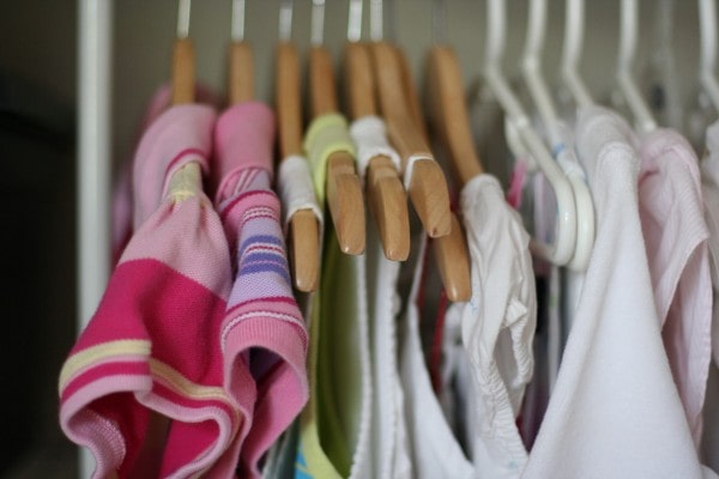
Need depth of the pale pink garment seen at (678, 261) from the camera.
54.3 centimeters
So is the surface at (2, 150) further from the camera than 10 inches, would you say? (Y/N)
Y
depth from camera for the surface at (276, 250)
52.0 centimeters
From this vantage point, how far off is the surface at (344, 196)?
52.1 centimeters
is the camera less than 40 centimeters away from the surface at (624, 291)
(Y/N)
N
